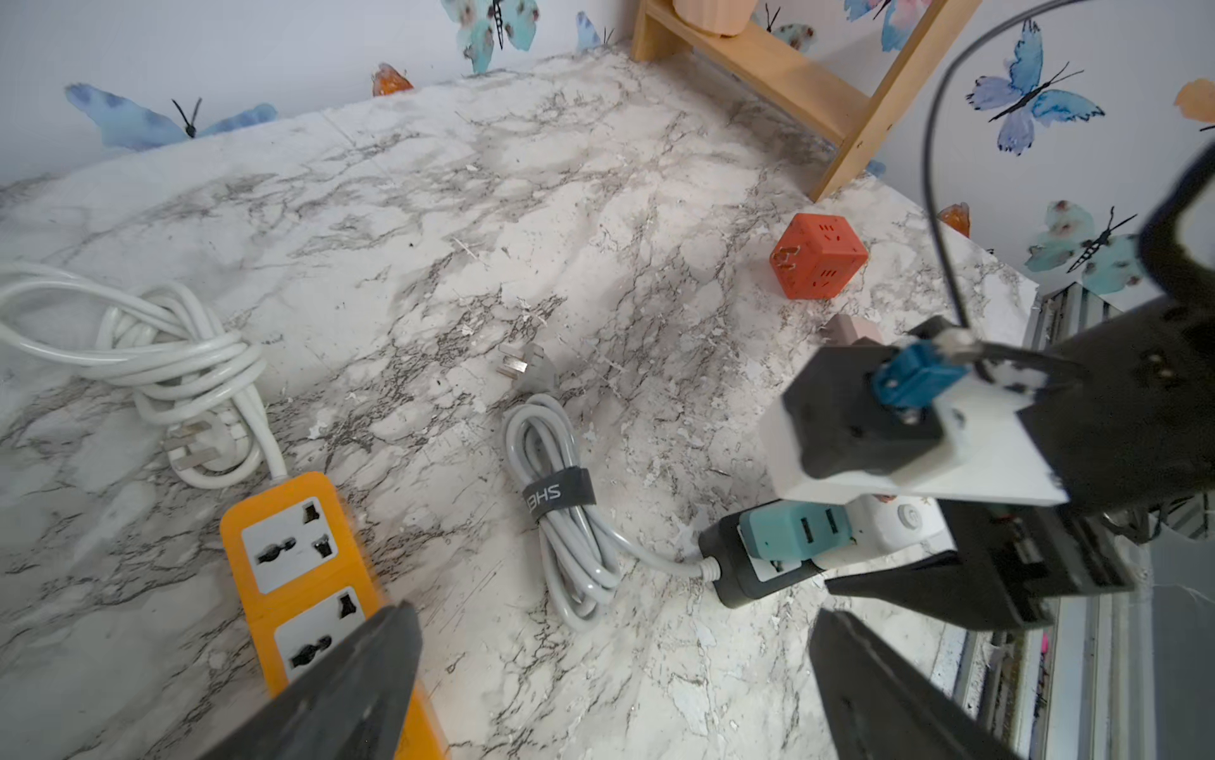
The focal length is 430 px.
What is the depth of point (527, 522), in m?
0.273
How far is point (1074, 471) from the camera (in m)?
0.133
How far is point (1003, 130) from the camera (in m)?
0.587
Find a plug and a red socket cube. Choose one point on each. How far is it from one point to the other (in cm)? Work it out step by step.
Plug: pixel (529, 368), depth ≈ 32.4 cm
Red socket cube: pixel (820, 254), depth ≈ 40.6 cm
Difference across the image ≈ 28.1 cm
Depth difference = 40.6 - 32.4 = 8.2 cm
Distance = √(difference across the image² + depth difference²) = √(28.1² + 8.2²) = 29.3 cm
